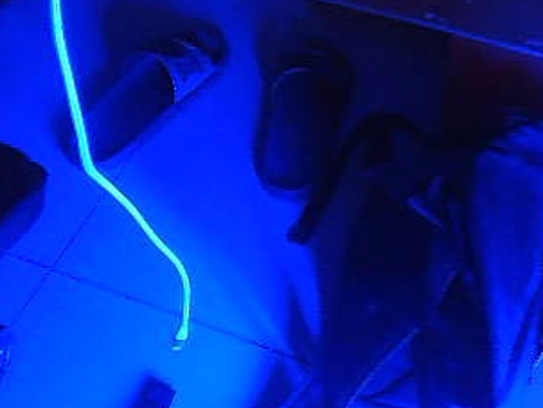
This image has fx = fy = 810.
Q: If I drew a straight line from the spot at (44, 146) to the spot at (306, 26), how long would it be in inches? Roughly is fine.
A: 18 inches.
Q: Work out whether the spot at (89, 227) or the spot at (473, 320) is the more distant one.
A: The spot at (89, 227).
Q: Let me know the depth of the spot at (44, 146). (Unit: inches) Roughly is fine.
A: 48 inches.
